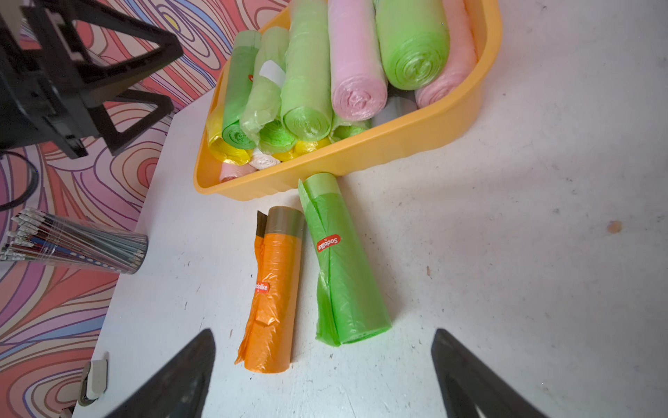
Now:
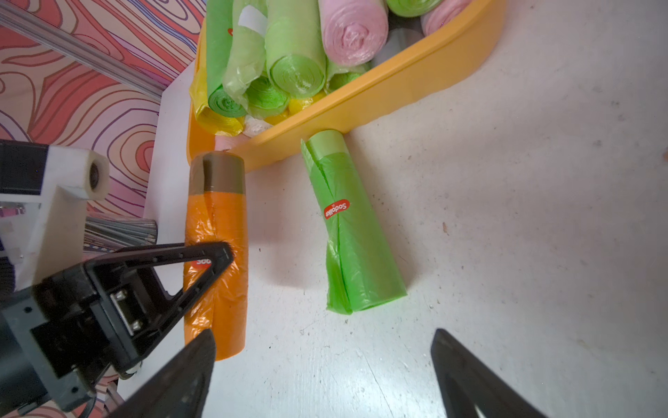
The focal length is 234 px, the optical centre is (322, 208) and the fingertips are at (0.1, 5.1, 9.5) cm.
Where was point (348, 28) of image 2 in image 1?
[354, 93]
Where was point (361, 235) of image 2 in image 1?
[351, 270]
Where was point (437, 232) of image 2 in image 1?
[421, 275]
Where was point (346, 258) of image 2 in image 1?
[336, 289]
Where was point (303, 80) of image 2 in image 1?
[311, 127]
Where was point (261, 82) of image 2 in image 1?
[273, 123]
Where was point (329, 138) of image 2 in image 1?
[325, 180]
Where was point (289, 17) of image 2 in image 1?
[305, 77]
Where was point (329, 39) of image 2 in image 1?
[337, 98]
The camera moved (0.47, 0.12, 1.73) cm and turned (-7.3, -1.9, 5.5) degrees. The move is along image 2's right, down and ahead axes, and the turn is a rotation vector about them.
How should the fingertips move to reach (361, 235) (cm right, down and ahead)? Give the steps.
Same point in image 1: (351, 270)
Lens distortion: small
Corrected for the turn = (351, 270) rotated by (7.3, 1.9, -5.5) degrees = (362, 236)
Disparity in x = 362 - 361 = 1 px, too small to triangulate
Estimated depth ≈ 18.1 cm
Right of the camera = (x - centre x) * depth / focal length = (361 - 322) * 18.1 / 234 = 3.0 cm
Down from the camera = (y - centre y) * depth / focal length = (235 - 208) * 18.1 / 234 = 2.1 cm
Offset = (right, down, depth) - fingertips = (3.0, 2.1, 18.1) - (0.1, 5.1, 9.5) = (2.9, -3.0, 8.6) cm
Between the fingers? no
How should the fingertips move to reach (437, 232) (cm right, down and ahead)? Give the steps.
Same point in image 1: (421, 275)
Lens distortion: small
Corrected for the turn = (421, 275) rotated by (7.3, 1.9, -5.5) degrees = (432, 235)
Disparity in x = 432 - 437 = -5 px, too small to triangulate
Estimated depth ≈ 18.1 cm
Right of the camera ≈ 8.9 cm
Down from the camera ≈ 1.7 cm
Offset = (right, down, depth) - fingertips = (8.9, 1.7, 18.1) - (0.1, 5.1, 9.5) = (8.8, -3.4, 8.6) cm
Between the fingers? no
